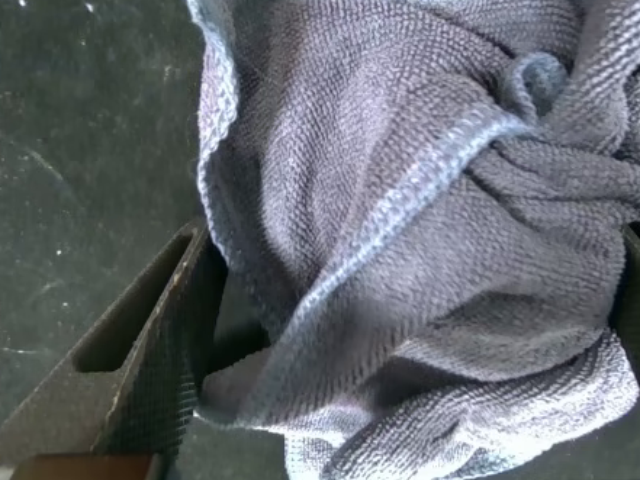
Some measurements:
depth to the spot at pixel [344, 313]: 9 cm
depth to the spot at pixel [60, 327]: 14 cm
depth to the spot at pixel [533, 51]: 9 cm
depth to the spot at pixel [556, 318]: 9 cm
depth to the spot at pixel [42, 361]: 15 cm
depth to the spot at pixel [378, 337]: 9 cm
